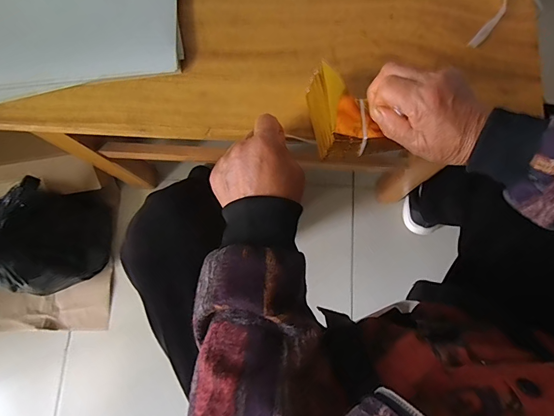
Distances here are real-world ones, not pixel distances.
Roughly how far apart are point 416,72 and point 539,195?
14.0cm

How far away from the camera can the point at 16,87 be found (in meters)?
0.414

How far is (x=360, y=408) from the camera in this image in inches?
9.12

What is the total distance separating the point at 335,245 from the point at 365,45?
2.071 feet

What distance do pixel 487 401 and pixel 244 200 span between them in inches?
8.43

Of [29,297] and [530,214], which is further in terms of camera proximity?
[29,297]

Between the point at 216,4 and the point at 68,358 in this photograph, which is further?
the point at 68,358

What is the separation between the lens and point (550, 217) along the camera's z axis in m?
0.298

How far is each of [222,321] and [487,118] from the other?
0.271 metres

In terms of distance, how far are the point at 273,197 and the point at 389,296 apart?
0.564 m

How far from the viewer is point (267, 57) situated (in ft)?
1.340

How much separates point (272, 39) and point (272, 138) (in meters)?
0.155

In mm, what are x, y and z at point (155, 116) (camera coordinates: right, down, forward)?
(-129, -98, 403)

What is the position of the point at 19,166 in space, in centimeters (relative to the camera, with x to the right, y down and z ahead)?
(-51.2, -8.4, 76.5)

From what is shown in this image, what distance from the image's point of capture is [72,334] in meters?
0.807

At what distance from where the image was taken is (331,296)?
95.3 cm

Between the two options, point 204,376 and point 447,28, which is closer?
point 204,376

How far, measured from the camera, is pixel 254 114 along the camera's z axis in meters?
0.398

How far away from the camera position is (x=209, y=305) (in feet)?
0.934

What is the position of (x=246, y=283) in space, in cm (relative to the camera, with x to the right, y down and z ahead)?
(-2.2, 5.5, 27.9)

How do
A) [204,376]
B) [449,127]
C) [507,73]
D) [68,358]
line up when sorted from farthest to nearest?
1. [68,358]
2. [507,73]
3. [449,127]
4. [204,376]

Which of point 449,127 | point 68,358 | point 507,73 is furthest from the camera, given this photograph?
point 68,358

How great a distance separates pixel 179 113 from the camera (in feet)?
1.316
